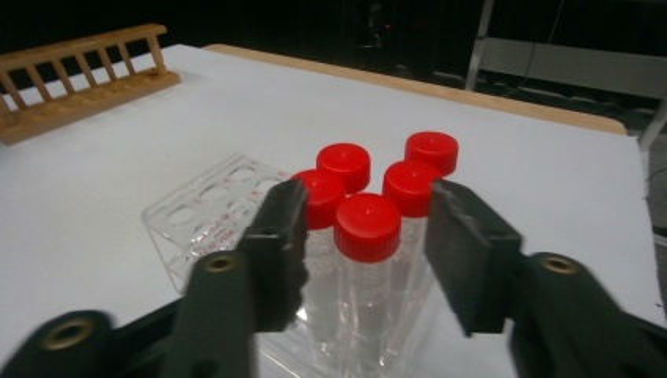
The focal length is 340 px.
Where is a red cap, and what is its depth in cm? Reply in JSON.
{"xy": [367, 226], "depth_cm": 8.9}
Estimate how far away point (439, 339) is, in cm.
20.5
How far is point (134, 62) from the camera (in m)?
0.64
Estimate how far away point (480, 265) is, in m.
0.07
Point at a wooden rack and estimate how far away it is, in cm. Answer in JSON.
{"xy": [29, 120], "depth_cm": 41.3}
